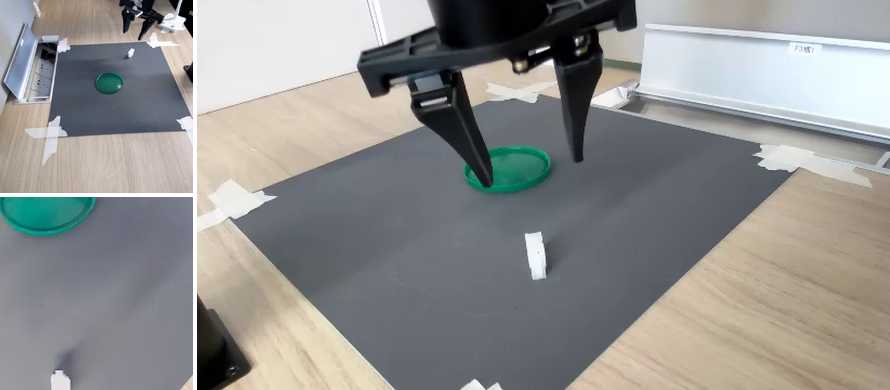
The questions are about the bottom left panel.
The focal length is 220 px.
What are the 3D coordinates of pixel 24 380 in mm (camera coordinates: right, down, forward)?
(-52, 63, 143)

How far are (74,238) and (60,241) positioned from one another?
0.011 meters

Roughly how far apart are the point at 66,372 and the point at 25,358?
3.2cm

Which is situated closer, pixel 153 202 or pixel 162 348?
pixel 162 348

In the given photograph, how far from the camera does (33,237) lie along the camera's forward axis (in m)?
0.163

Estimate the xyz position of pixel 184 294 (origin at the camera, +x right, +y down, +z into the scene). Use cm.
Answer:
(8.1, 0.1, 18.5)

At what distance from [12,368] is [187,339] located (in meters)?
0.149

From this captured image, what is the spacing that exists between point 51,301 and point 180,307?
0.110 metres

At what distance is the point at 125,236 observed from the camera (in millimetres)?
181

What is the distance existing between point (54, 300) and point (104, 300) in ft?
0.121

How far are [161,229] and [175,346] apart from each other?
108mm

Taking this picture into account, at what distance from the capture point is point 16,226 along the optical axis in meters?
0.156

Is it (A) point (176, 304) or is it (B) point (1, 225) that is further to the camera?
(A) point (176, 304)

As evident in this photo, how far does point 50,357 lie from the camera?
15.1 cm

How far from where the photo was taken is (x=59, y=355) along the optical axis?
15.2 centimetres

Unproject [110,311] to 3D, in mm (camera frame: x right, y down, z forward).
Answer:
(10, 13, 166)

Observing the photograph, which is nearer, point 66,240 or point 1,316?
point 1,316

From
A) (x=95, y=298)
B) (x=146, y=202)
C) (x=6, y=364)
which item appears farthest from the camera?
(x=146, y=202)

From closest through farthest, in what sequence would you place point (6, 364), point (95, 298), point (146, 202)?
point (6, 364) → point (95, 298) → point (146, 202)

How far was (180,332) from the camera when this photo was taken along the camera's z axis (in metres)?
0.178

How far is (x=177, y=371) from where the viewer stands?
0.171 meters

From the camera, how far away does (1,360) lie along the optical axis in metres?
0.141

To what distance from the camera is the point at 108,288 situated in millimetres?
169
